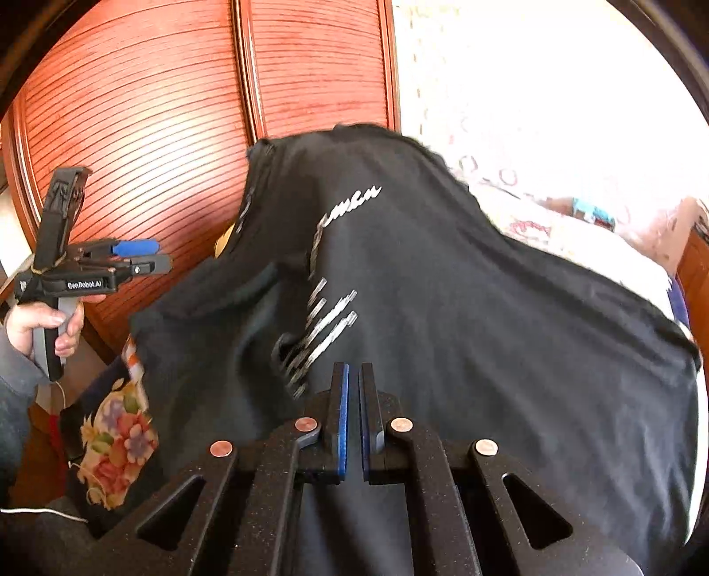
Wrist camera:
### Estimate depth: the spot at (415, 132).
The camera is 1846 millimeters from the spot at (415, 132).

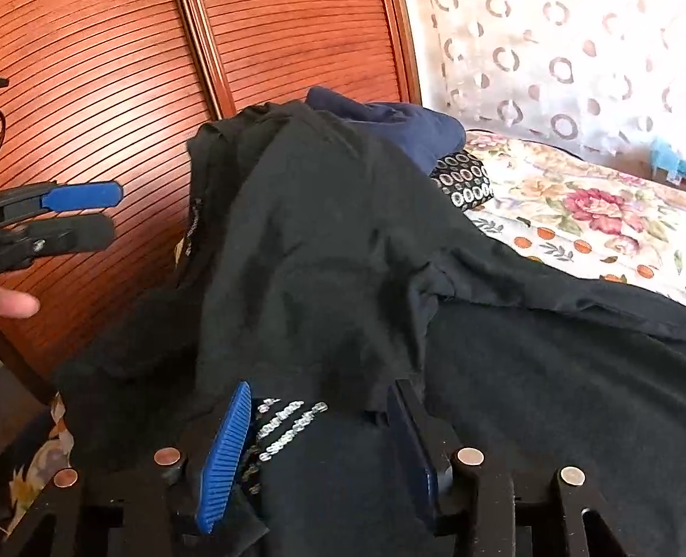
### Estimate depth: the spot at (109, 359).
The camera is 261 millimeters from the spot at (109, 359).

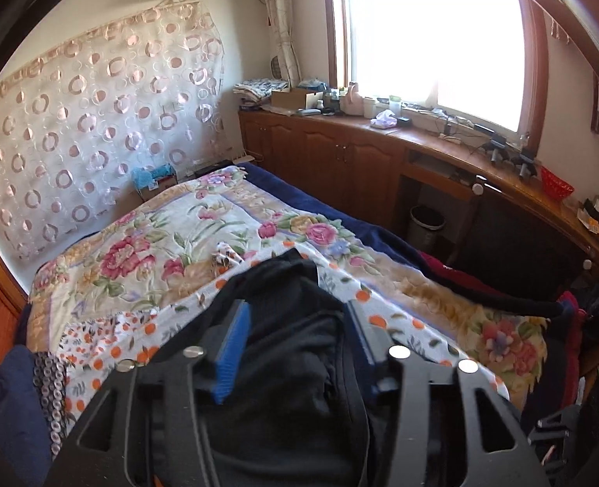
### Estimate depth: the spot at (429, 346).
The camera is 254 millimeters from the spot at (429, 346).

